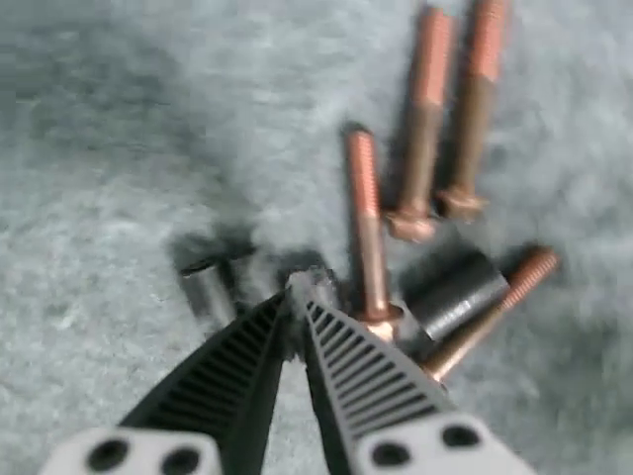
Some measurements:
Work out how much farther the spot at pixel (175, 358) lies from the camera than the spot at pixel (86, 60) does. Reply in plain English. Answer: About 26 mm.
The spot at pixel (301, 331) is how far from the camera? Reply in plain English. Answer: Somewhere near 121 mm.
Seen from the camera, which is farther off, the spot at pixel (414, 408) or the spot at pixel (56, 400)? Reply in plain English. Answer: That would be the spot at pixel (56, 400).
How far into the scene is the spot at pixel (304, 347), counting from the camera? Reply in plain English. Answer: Maybe 120 mm.
